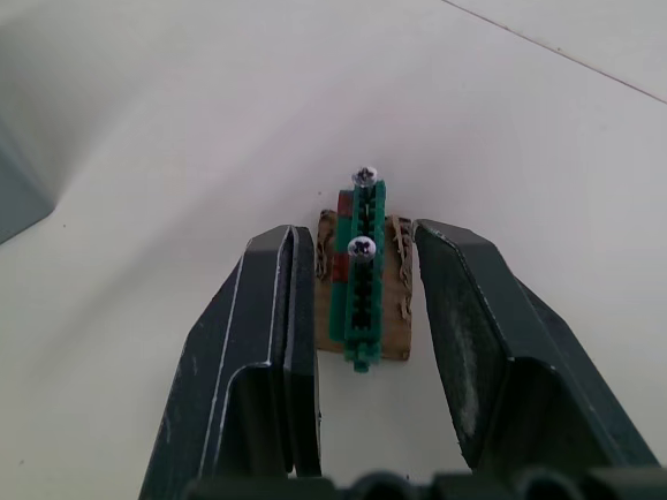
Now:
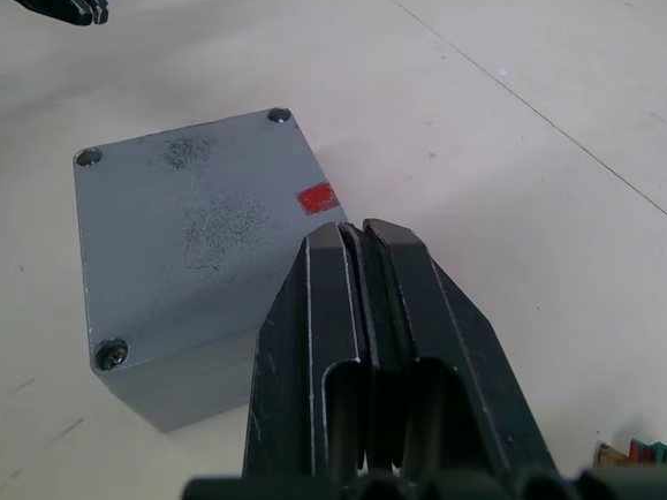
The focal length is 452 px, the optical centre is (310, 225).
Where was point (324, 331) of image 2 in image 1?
on the gripper
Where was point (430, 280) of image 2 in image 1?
on the gripper
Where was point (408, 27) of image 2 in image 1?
out of view
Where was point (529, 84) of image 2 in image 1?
out of view
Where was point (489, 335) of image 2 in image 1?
on the gripper
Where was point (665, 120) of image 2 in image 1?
out of view
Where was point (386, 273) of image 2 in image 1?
on the gripper
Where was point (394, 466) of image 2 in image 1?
on the gripper
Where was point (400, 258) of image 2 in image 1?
on the gripper
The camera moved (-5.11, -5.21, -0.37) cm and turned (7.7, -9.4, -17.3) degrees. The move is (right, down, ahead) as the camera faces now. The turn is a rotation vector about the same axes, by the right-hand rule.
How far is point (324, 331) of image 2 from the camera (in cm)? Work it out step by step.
Same point in image 1: it moves with the camera, so can't triangulate
Depth ≈ 6.2 cm
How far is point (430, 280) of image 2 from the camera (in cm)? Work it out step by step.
Same point in image 1: it moves with the camera, so can't triangulate
Depth ≈ 6.9 cm
